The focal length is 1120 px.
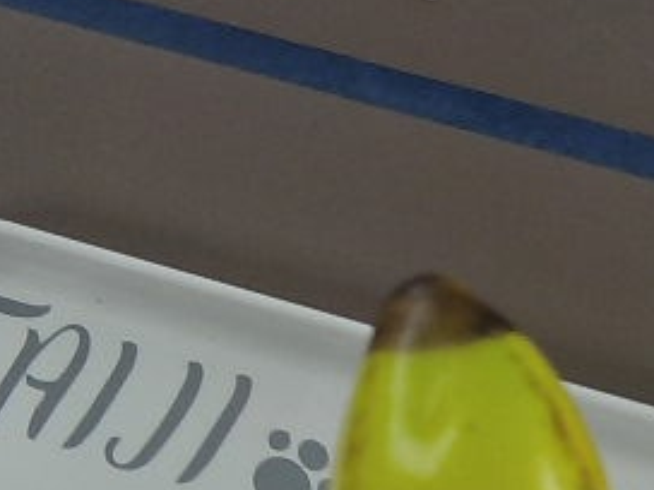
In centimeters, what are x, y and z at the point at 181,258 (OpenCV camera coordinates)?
(-3.4, 0.3, 26.9)

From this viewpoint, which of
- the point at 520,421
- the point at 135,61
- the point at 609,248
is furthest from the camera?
the point at 135,61

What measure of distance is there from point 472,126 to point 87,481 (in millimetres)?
123

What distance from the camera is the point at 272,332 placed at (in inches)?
10.24

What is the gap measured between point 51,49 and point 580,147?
130 mm

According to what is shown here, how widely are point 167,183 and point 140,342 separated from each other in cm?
3.8

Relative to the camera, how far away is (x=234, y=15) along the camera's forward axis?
274 millimetres

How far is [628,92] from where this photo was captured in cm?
25.8

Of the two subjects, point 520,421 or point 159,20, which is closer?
point 520,421

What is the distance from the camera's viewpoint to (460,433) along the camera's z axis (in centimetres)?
13.0

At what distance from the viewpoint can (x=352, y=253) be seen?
0.263 metres

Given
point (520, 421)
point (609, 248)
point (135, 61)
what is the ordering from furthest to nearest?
1. point (135, 61)
2. point (609, 248)
3. point (520, 421)

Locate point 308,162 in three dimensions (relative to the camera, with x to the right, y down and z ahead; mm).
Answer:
(-4, -20, 267)

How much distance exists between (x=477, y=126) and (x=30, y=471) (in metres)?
0.133

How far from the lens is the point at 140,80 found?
276mm

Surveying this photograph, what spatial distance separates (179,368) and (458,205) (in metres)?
0.076

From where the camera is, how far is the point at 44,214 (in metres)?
0.275

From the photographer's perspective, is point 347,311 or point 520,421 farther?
point 347,311

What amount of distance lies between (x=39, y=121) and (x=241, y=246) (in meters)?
0.058

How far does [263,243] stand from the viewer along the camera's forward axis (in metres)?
0.267

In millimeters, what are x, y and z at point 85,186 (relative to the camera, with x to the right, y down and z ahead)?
(-58, -14, 275)

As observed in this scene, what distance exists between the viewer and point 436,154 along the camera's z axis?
26.3cm
